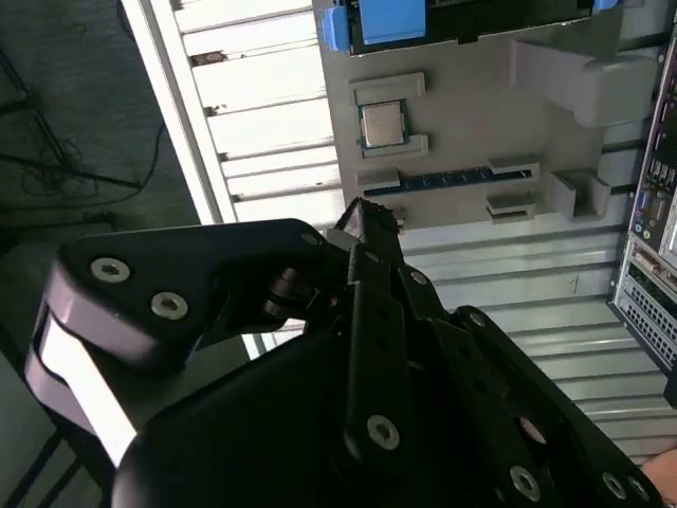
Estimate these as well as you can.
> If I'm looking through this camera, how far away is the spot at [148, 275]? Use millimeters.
~78 millimeters
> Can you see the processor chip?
yep
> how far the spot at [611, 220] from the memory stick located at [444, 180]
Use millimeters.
~171 millimeters
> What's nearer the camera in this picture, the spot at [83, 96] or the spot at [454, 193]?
the spot at [454, 193]
